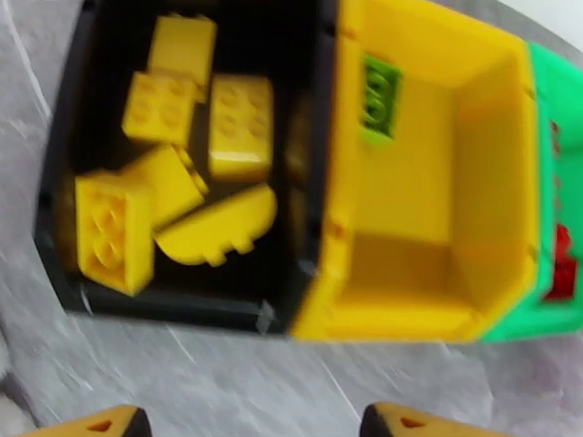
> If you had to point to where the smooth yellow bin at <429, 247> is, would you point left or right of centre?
Right.
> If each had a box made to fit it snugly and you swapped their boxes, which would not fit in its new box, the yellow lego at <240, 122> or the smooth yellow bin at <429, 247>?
The smooth yellow bin.
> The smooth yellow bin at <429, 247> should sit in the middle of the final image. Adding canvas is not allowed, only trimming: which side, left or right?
Left.
